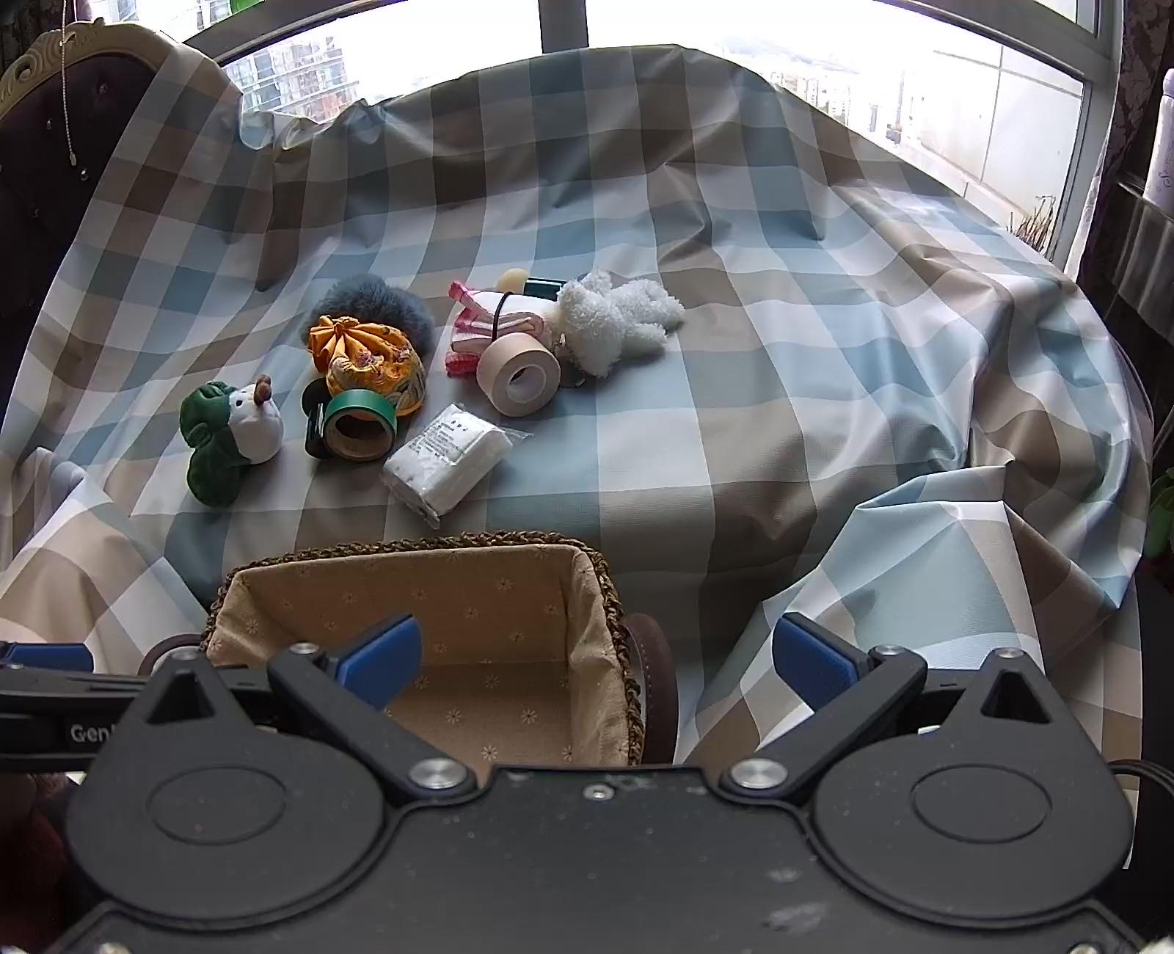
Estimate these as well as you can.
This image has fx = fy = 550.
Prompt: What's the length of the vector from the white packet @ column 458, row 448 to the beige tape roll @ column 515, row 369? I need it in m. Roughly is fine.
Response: about 0.06 m

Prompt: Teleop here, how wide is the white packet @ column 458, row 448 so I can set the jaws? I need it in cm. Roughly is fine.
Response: about 6 cm

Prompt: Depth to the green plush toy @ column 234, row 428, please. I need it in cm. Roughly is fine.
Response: about 30 cm

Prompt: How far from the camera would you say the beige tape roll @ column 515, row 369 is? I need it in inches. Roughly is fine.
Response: about 13 in

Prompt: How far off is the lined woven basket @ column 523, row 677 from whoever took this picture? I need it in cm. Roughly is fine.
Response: about 32 cm

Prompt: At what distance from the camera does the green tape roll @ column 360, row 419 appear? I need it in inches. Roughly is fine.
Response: about 13 in

